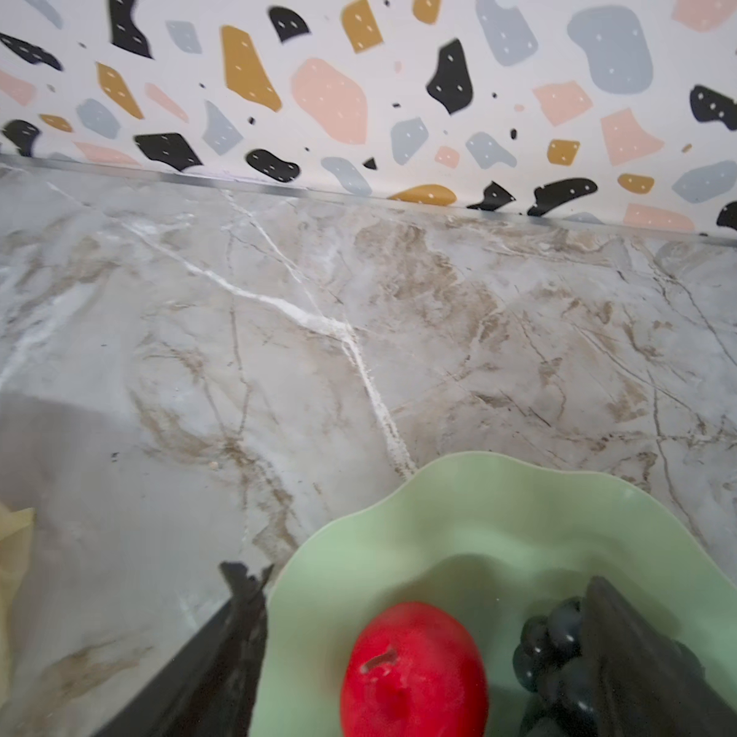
If the camera pans right, does the pale green dish @ 494,535 leave the frame earlier or later than whatever is at the centre right now?
Answer: Later.
Sliding the camera sideways to centre the pale green dish @ 494,535, which way should it move, right or left?
Answer: Right.
